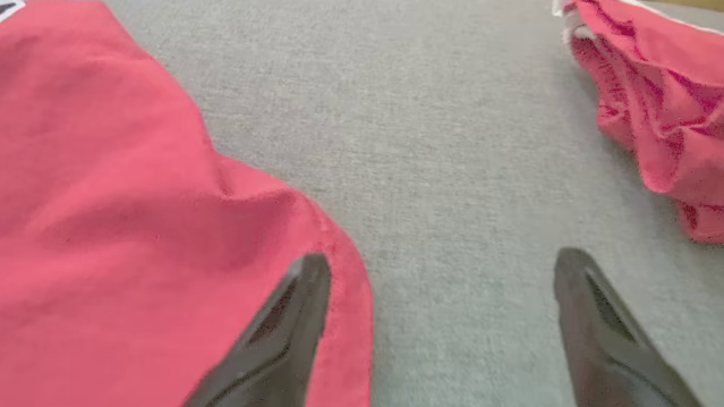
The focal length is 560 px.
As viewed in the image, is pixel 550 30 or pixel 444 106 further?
pixel 550 30

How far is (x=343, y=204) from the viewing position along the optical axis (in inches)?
8.58

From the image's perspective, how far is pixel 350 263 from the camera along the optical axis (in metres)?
0.18

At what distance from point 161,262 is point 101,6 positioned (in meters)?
0.10

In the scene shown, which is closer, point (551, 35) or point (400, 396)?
point (400, 396)

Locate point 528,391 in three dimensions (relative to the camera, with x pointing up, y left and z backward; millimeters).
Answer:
(-60, -53, -170)

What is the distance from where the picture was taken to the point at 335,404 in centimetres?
16.2

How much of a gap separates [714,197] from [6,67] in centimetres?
24.4

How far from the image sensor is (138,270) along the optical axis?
17.8 cm

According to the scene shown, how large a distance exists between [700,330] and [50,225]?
0.22 metres

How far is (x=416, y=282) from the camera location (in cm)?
19.5

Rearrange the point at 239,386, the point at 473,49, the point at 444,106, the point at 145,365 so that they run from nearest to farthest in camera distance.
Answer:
1. the point at 239,386
2. the point at 145,365
3. the point at 444,106
4. the point at 473,49

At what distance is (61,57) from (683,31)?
25.9 centimetres

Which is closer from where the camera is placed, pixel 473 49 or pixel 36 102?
pixel 36 102

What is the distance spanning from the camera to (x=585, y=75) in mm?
287

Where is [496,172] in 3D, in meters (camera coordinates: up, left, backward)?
(0.013, -0.057, -0.232)

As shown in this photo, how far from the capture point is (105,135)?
19.0cm

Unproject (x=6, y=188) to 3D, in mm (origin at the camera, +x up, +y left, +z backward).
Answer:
(4, 109, -186)

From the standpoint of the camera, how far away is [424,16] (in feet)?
1.08

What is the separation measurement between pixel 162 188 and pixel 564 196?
15.1cm

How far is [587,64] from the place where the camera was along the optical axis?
0.873 ft

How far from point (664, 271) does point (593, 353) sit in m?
0.14

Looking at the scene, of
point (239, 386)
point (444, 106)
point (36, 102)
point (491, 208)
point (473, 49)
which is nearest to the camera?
point (239, 386)
